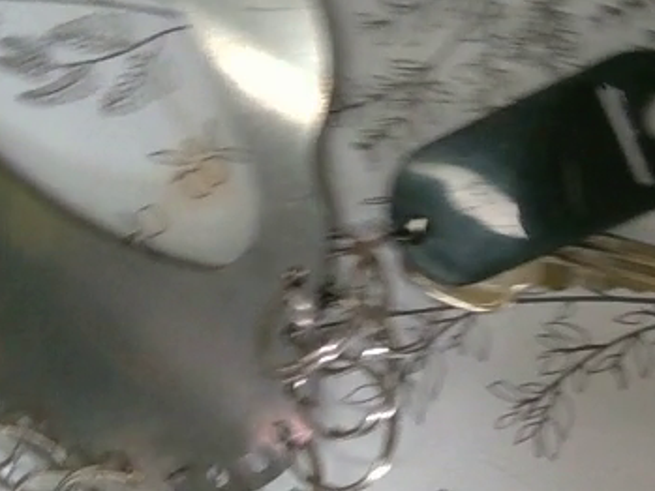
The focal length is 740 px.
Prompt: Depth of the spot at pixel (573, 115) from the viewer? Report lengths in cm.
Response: Looks like 9.9 cm.

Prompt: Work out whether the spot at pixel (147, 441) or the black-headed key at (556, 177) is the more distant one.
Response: The spot at pixel (147, 441) lies farther out.

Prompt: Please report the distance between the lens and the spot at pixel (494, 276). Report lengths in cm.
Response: The camera is 11.0 cm from the spot at pixel (494, 276).

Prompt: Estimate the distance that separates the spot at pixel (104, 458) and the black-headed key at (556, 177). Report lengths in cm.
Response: It's about 10.9 cm.

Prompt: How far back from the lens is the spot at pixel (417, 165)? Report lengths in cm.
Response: I'd say 11.2 cm.

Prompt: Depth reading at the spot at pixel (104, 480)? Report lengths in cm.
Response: 15.7 cm or so.

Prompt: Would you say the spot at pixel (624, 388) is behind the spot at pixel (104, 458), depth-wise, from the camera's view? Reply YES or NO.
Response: NO

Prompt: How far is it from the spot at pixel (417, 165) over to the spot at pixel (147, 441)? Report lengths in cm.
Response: Around 8.0 cm.

